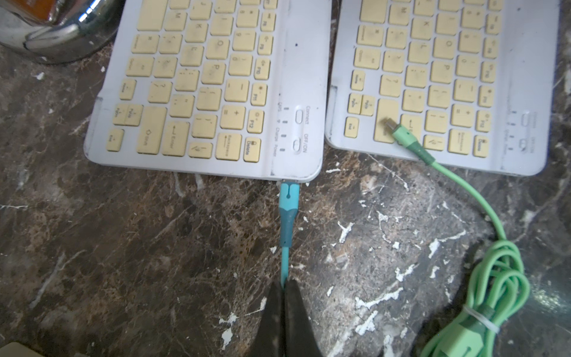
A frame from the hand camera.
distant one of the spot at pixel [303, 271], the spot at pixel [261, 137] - The spot at pixel [303, 271]
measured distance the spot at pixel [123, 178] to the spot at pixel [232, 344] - 0.15 meters
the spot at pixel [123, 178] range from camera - 0.16 meters
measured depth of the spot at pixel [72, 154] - 0.16 meters
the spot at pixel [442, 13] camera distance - 0.15 meters
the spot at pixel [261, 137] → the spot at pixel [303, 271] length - 0.09 meters
